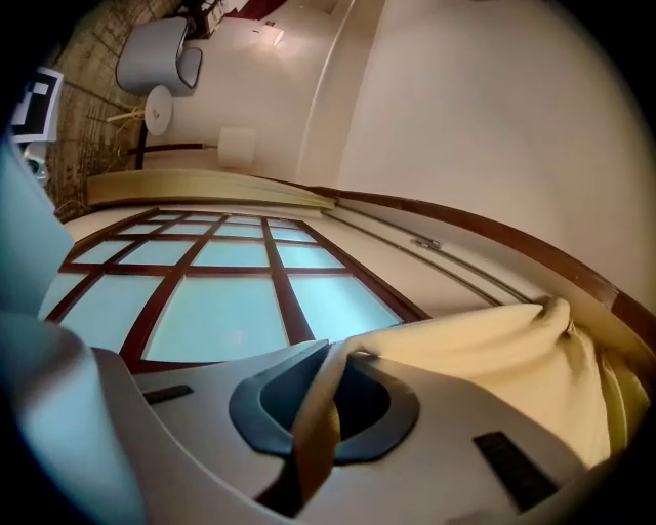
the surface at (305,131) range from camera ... 1.64 meters.
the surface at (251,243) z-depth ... 0.56 meters.
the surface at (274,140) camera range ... 1.54 meters.
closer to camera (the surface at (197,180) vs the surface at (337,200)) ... The surface at (197,180).
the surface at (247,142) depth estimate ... 1.21 meters.
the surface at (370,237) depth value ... 1.05 meters.
